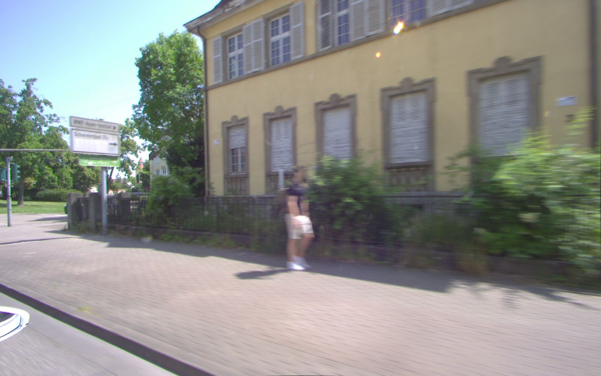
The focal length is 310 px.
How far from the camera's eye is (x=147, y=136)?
78.9ft

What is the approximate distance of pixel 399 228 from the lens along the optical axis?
615cm

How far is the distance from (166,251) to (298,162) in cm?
558

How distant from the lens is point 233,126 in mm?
13315

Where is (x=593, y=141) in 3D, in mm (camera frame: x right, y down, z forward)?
(6586, -1131, 6911)

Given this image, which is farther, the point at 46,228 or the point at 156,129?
the point at 156,129

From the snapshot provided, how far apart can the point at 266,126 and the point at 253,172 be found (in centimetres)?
187

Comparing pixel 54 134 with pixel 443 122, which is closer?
pixel 443 122

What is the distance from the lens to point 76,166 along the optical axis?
67061 millimetres

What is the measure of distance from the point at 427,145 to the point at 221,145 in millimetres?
8674

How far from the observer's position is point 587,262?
429cm

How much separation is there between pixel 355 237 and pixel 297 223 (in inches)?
54.8

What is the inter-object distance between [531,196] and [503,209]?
444 mm

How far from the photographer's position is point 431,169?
28.9 ft

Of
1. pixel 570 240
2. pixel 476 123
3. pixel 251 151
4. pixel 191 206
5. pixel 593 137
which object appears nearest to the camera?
pixel 570 240

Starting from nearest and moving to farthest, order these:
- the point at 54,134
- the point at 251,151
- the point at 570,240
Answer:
the point at 570,240
the point at 251,151
the point at 54,134

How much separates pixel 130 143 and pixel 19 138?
37079 mm

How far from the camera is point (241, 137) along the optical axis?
43.4 feet

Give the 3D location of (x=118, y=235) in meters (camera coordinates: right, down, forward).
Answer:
(-6.19, 1.35, 10.41)

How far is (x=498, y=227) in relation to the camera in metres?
5.14

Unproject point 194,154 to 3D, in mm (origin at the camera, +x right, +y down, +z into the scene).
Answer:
(-7543, -2652, 21721)

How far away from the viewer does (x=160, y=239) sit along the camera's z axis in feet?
30.9

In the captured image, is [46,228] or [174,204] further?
[46,228]
